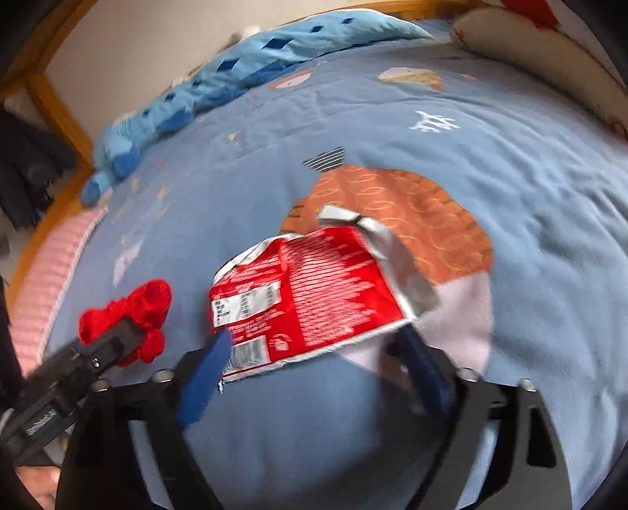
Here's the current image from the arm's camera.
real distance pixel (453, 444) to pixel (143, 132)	1063 mm
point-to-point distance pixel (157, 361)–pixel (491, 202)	264 mm
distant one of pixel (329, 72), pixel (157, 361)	pixel (329, 72)
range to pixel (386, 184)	155 mm
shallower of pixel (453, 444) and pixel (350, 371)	pixel (453, 444)
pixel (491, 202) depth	119 mm
